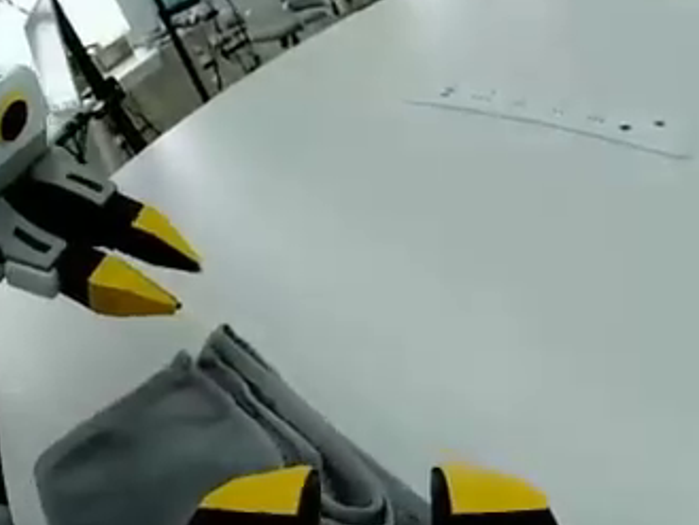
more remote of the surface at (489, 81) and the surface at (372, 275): The surface at (489, 81)
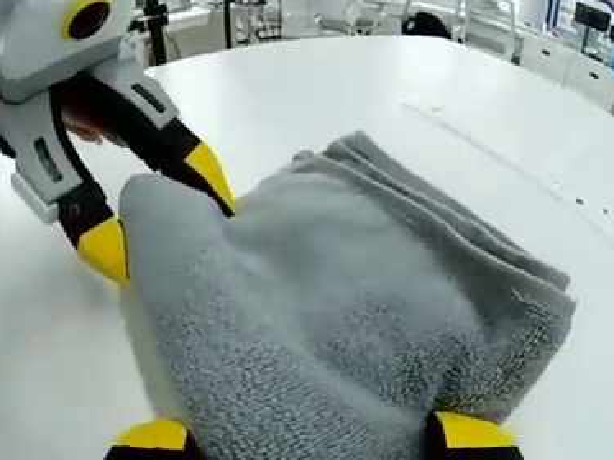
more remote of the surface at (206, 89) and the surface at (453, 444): The surface at (206, 89)
